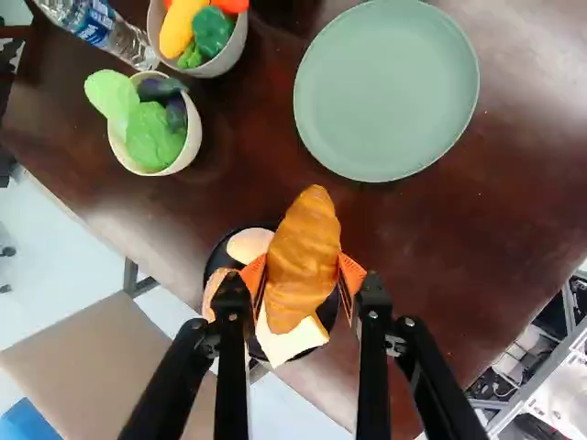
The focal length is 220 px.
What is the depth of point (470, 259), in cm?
32.7
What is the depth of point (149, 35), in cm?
33.7
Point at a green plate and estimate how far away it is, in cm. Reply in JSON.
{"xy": [386, 92], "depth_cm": 32.3}
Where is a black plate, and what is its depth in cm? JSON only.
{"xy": [218, 258], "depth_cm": 40.9}
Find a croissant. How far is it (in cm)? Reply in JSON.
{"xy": [304, 247], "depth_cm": 17.3}
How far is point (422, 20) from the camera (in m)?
0.298
